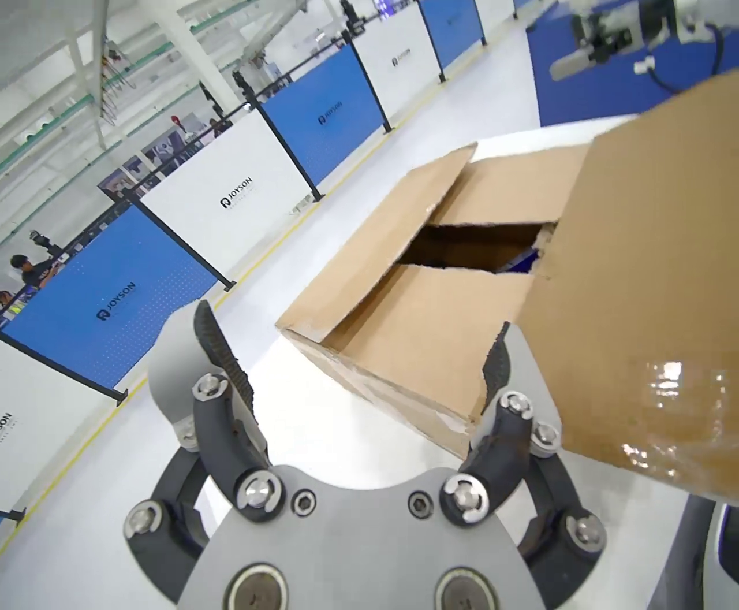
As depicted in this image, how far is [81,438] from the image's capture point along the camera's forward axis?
7.531 ft

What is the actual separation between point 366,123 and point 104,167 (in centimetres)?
575.3

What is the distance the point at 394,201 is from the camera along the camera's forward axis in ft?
1.211

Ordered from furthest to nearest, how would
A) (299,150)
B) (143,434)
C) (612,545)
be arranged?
(299,150), (143,434), (612,545)

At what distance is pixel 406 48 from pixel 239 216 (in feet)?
10.406

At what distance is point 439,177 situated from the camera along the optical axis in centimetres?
33.0

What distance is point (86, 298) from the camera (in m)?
2.134

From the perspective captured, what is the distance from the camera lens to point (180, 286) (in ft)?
8.354

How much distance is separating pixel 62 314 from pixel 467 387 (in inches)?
121.41

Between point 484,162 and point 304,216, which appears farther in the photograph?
point 304,216

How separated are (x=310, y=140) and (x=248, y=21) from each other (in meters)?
5.411

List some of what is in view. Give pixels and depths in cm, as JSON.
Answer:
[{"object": "box", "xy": [403, 322], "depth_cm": 22.8}]

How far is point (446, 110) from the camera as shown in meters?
3.028

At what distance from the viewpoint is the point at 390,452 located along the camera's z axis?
318 mm

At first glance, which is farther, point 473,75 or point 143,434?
point 473,75

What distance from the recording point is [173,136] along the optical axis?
19.752 ft

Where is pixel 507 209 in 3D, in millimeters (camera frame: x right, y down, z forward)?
(143, -98, 261)

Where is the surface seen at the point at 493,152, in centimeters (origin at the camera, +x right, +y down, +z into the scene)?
(33.3, -39.0, 66.4)
